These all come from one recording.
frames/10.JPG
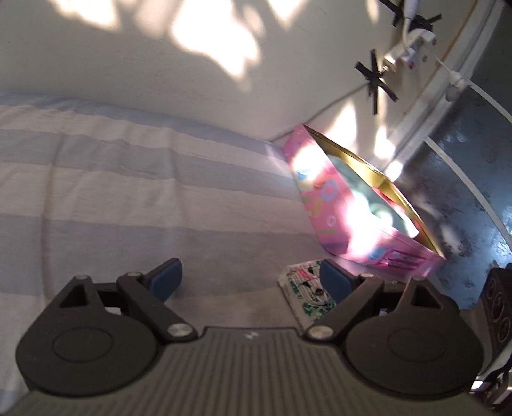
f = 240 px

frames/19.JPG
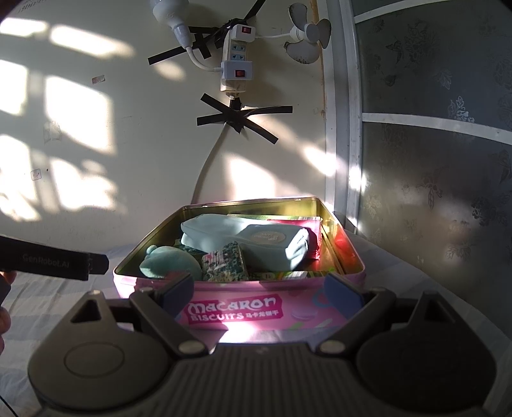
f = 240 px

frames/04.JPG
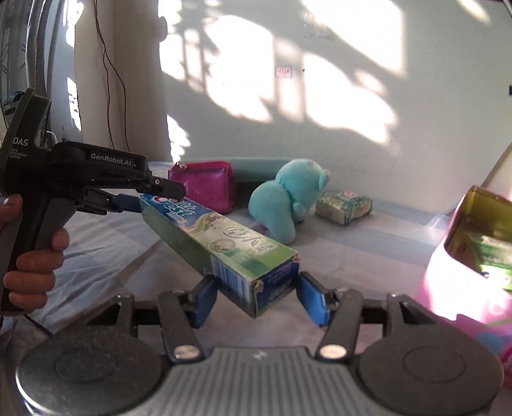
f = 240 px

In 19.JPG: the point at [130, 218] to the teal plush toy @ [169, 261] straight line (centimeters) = 29
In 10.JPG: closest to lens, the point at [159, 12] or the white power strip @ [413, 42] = point at [159, 12]
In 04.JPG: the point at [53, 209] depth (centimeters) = 15
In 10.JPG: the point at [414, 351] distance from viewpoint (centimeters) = 4
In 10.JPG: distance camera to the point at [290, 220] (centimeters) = 28
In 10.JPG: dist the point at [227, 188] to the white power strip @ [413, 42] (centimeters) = 53
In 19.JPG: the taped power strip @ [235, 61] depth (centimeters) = 40
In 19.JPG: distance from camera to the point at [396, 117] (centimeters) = 43
